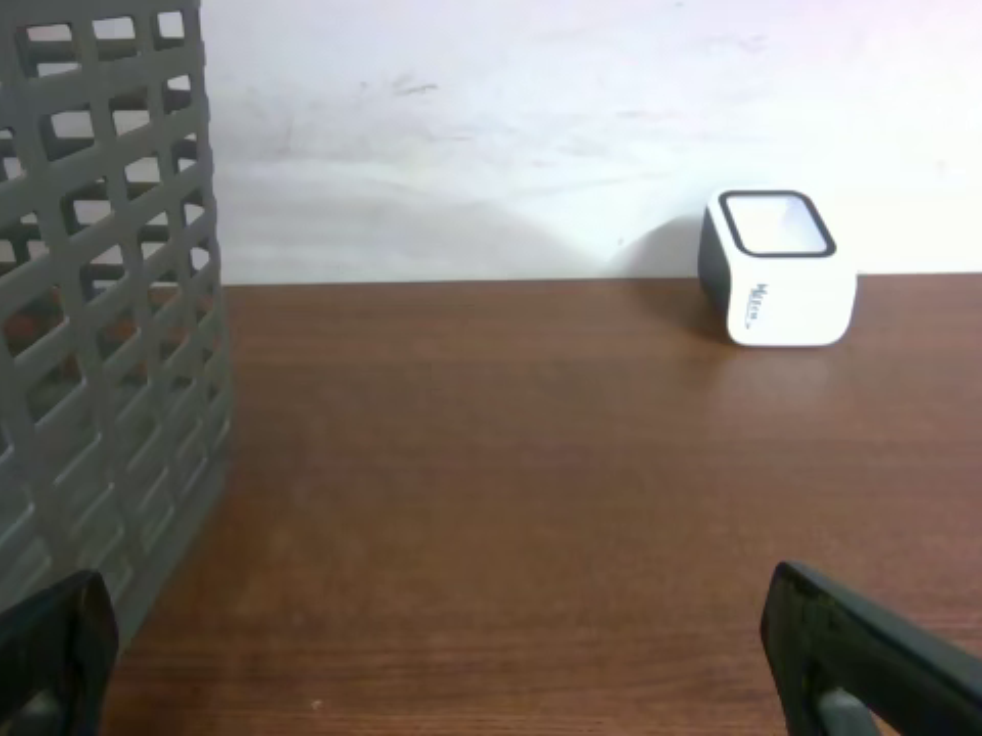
How big is the sideways gap from the hand to the grey basket located at (13,397), and which way? (Unit: m) Roughly is fine. -> Around 0.12 m to the left.
How far forward until the jaws are level with the grey basket located at (13,397)? (Unit: m) Roughly is fine. -> 0.09 m forward.
